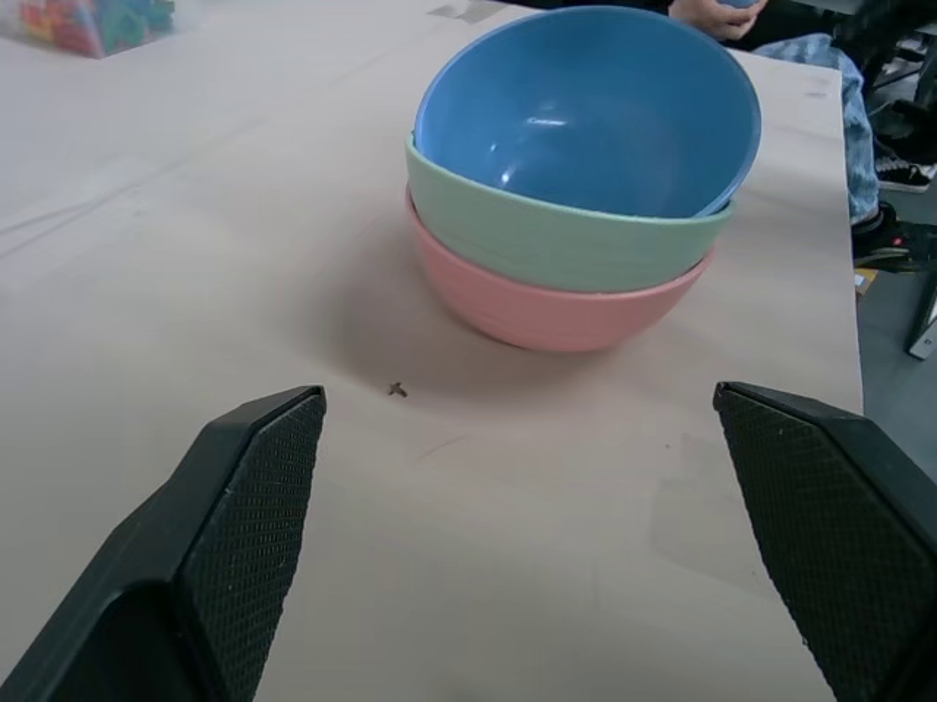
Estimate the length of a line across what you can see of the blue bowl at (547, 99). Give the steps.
Actual size ≈ 12.6 cm
Opposite edges: (433, 82), (758, 132)
Size in pixels = √((758 - 433)² + (132 - 82)²) = 329 px
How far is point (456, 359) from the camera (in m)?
0.250
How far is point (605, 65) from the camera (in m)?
0.260
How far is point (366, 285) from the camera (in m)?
0.281
